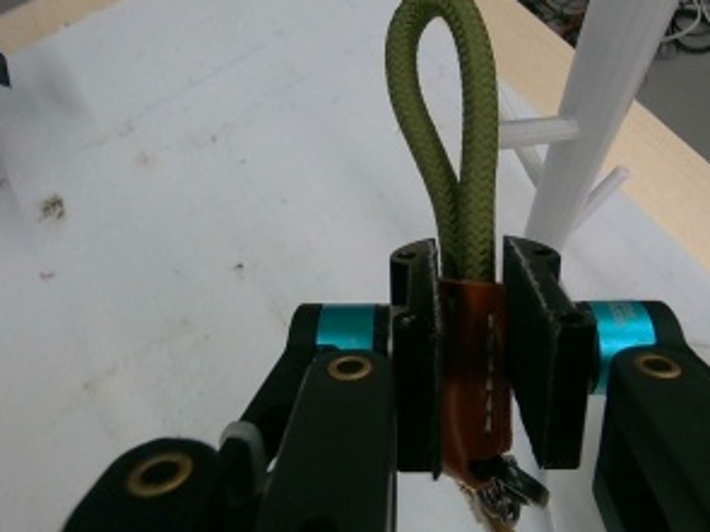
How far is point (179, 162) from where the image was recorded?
414 mm

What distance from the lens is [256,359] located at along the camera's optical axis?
0.34 meters

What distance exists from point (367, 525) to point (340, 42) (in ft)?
1.47

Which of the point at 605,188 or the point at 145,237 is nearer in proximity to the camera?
the point at 605,188

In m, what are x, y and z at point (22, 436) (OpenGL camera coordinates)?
(-0.201, -0.105, -0.344)

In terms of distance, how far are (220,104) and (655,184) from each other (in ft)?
1.12

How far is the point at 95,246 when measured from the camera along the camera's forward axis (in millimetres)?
394

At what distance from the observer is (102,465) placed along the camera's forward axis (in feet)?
1.08

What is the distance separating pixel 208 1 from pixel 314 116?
0.17 metres

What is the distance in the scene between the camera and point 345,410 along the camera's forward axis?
0.201 ft

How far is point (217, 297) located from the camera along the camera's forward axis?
0.36 meters

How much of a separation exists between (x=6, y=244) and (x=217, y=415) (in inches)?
8.36

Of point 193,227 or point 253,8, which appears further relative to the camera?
point 253,8

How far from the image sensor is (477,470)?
0.10 m

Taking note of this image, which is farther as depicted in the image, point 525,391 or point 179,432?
point 179,432

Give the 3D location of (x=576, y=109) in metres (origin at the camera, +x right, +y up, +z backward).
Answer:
(0.065, 0.046, -0.147)

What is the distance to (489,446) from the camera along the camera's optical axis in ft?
0.31
